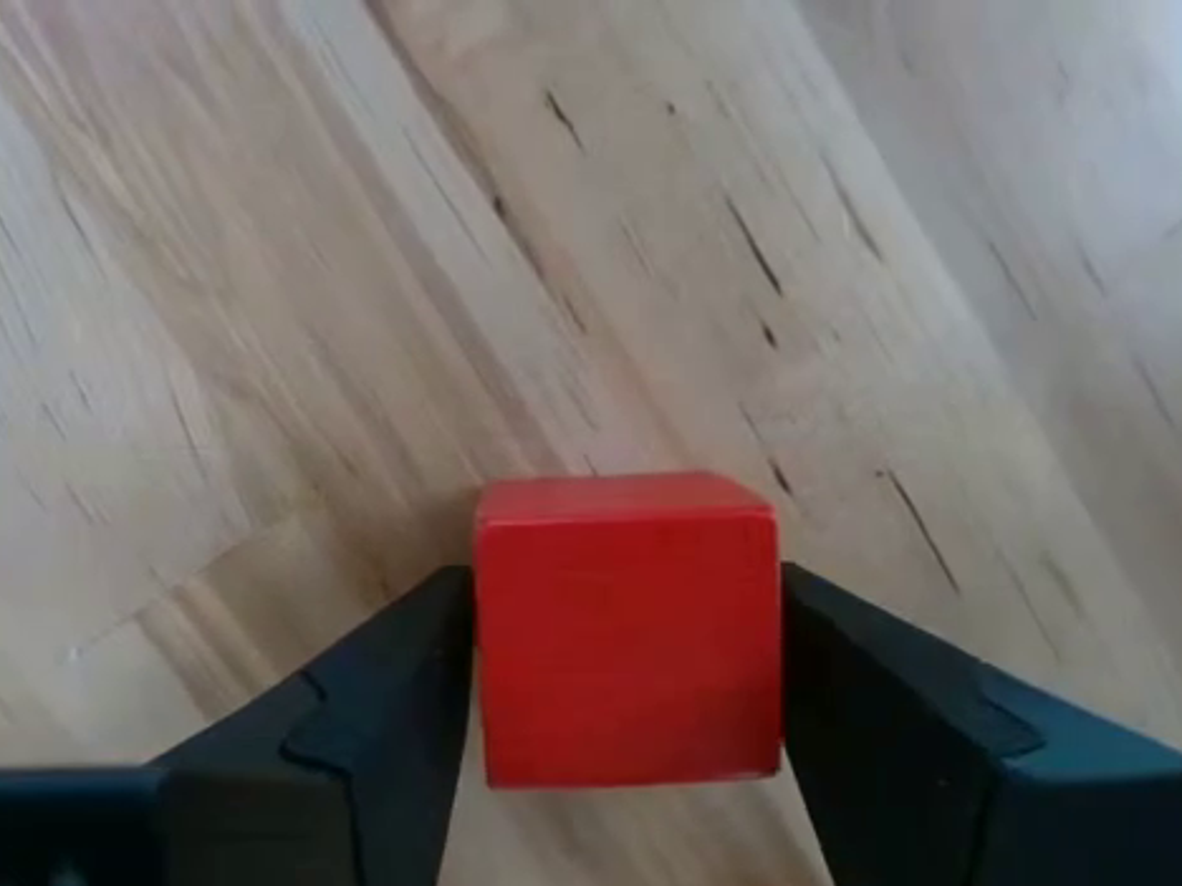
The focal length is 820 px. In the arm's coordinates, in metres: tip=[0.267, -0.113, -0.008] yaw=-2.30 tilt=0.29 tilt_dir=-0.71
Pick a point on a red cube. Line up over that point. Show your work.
Red cube: pixel (627, 627)
Going straight down, the gripper lands at: (626, 597)
Offset right in the image ≈ -0.002 m
Offset up in the image ≈ 0.002 m
Image right, in the arm's axes = (cos(yaw), sin(yaw)) = (cos(-2.30), sin(-2.30)) = (-0.666, -0.746)
Image up, in the arm's axes = (-sin(yaw), cos(yaw)) = (0.746, -0.666)
Move = offset right × image right + offset up × image up = -0.002 × (-0.666, -0.746) + 0.002 × (0.746, -0.666) = (0.003, 0.000) m
New position = tip + move = (0.267, -0.113) + (0.003, 0.000) = (0.270, -0.113) m
Distance to move = √(0.003² + 0.000²) = 0.003 m
Lined up before the move (within 0.02 m)? 0.003 < 0.02, so yes
